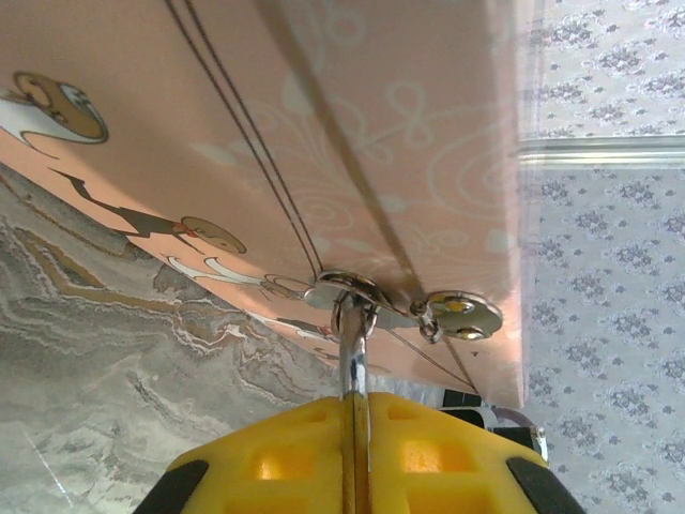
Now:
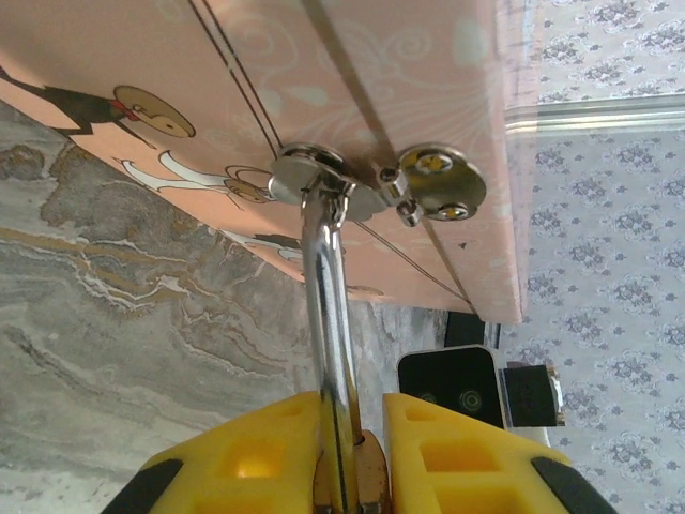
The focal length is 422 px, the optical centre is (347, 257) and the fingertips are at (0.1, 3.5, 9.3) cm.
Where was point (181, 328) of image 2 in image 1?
[239, 366]
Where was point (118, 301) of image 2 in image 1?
[197, 347]
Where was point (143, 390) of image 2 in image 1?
[210, 419]
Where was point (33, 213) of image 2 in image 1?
[149, 284]
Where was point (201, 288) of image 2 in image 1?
[255, 333]
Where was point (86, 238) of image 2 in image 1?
[180, 299]
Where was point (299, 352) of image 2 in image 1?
[324, 383]
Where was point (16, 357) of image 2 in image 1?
[132, 394]
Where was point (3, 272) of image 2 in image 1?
[128, 330]
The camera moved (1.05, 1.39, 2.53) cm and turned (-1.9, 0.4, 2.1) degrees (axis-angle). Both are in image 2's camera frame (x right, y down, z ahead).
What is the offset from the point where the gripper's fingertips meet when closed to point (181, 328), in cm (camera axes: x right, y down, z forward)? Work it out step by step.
In image 1: (239, 366)
Lens distortion: small
Without the rotation = (239, 366) rotated by (1.9, -0.4, -2.1) degrees = (241, 355)
Shift in x = 241 - 181 = 60 px
Pixels from centre = 241 - 347 = -106 px
Depth = (focal length * move right - pixels from centre * move ahead) / shift = (422 * 1.05 - (-106) * 2.53) / 60 = (443.1 - (-268.18)) / 60 = 711.28 / 60 = 11.9 cm
Right of the camera = (x - centre x) * depth / focal length = (181 - 347) * 11.9 / 422 = -4.7 cm
Down from the camera = (y - centre y) * depth / focal length = (328 - 257) * 11.9 / 422 = 2.0 cm
Offset = (right, down, depth) - fingertips = (-4.7, 2.0, 11.9) - (0.1, 3.5, 9.3) = (-4.8, -1.5, 2.6) cm
Would closing now pinch that exact spot? no
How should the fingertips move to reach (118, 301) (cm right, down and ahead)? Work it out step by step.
In image 1: (197, 347)
Lens distortion: small
Without the rotation = (197, 347) rotated by (1.9, -0.4, -2.1) degrees = (198, 338)
Shift in x = 198 - 118 = 80 px
Pixels from centre = 198 - 347 = -149 px
Depth = (focal length * move right - pixels from centre * move ahead) / shift = (422 * 1.05 - (-149) * 2.53) / 80 = (443.1 - (-376.97)) / 80 = 820.07 / 80 = 10.3 cm
Right of the camera = (x - centre x) * depth / focal length = (118 - 347) * 10.3 / 422 = -5.6 cm
Down from the camera = (y - centre y) * depth / focal length = (301 - 257) * 10.3 / 422 = 1.1 cm
Offset = (right, down, depth) - fingertips = (-5.6, 1.1, 10.3) - (0.1, 3.5, 9.3) = (-5.7, -2.4, 1.0) cm
Would closing now pinch that exact spot? no
